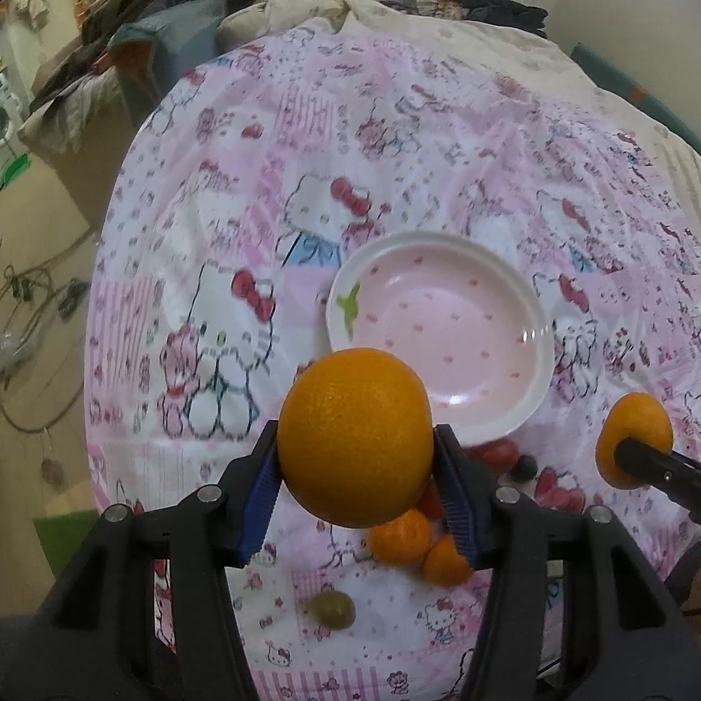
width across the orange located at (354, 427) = 0.047 meters
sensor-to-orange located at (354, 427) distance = 0.087 meters
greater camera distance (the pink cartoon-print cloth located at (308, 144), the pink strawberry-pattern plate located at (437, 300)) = The pink cartoon-print cloth
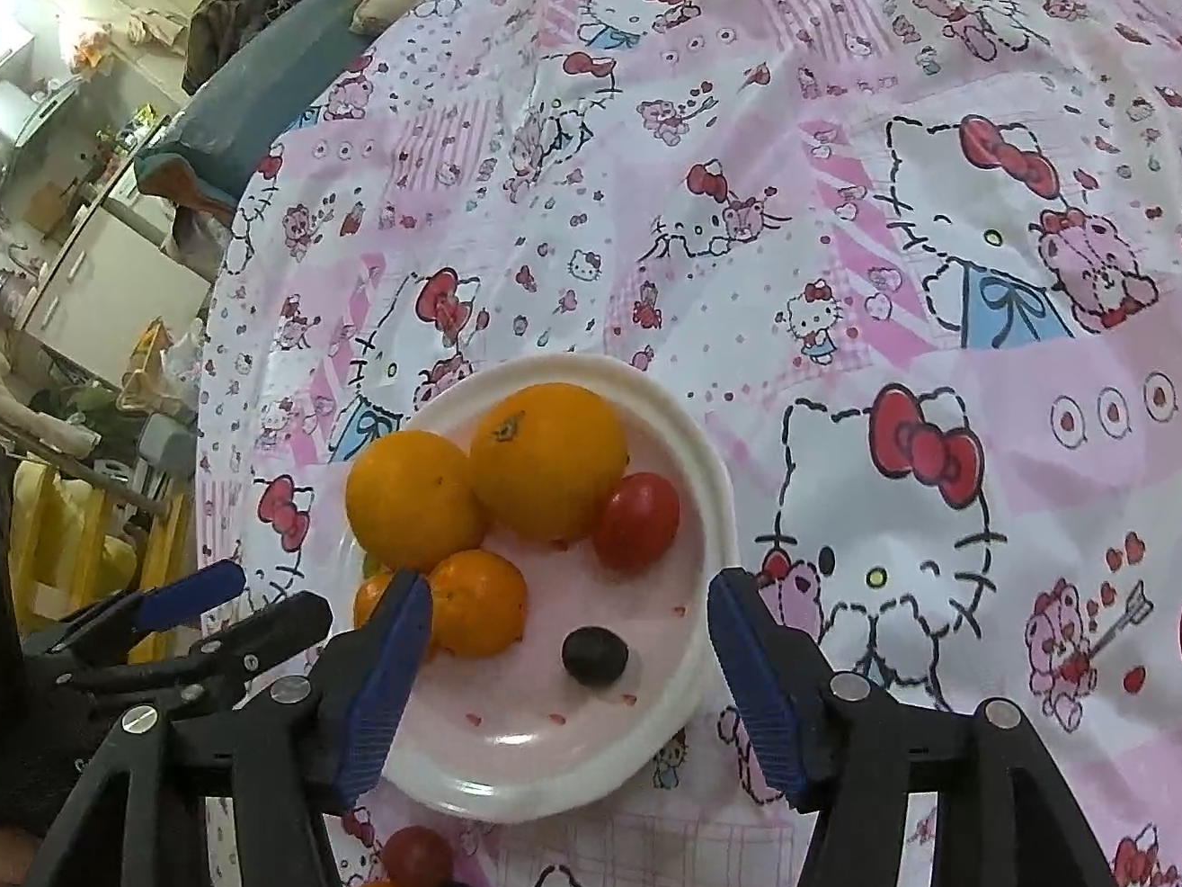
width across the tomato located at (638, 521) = 0.027 meters
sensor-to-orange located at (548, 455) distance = 0.196 meters
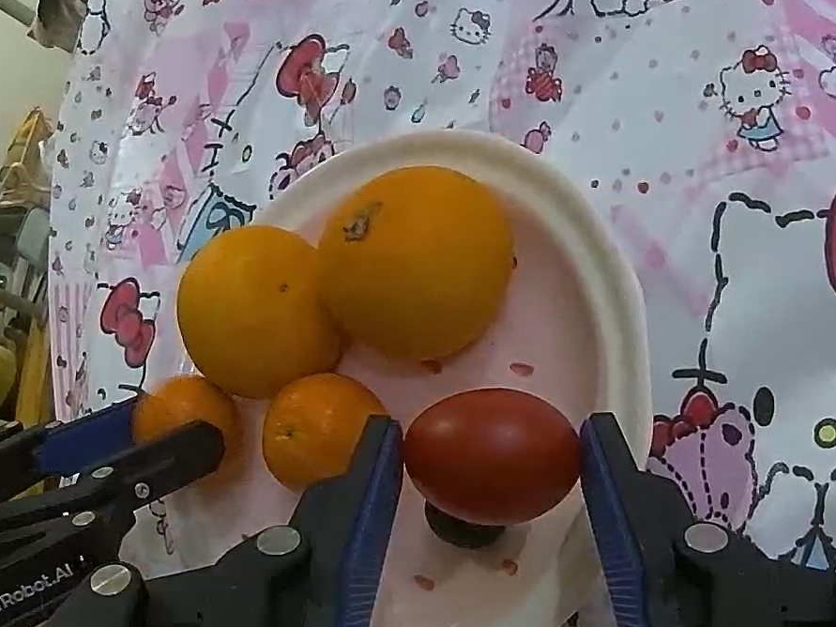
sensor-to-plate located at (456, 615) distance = 0.151 meters
